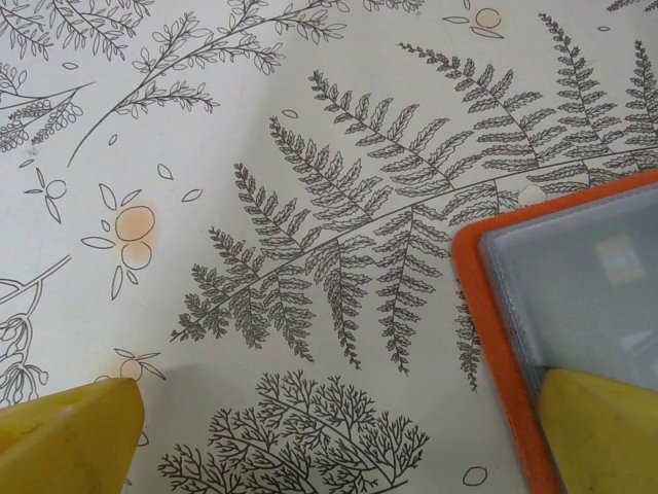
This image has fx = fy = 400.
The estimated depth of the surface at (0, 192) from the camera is 5.1 in.
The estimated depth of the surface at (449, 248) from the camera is 4.4 in.
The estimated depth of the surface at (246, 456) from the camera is 4.2 in.
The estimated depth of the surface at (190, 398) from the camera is 4.3 in.
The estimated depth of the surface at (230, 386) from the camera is 4.3 in.
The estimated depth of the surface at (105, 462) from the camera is 3.2 in.
